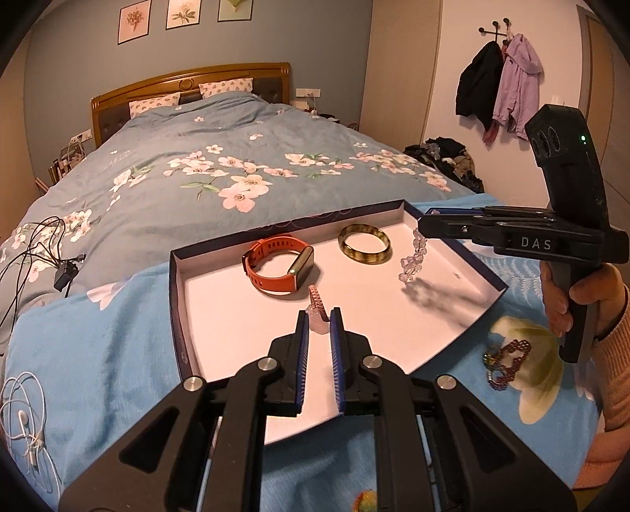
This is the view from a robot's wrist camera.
Depth to the point at (190, 353), please.
Answer: 15.3 centimeters.
Depth to the point at (136, 142), please.
Answer: 93.5 centimeters.
Depth to the point at (198, 294), please.
Answer: 20.6 centimeters.
Depth to the point at (304, 264), please.
Answer: 21.6 centimeters.
Depth to the point at (290, 253), please.
Answer: 25.7 centimeters.
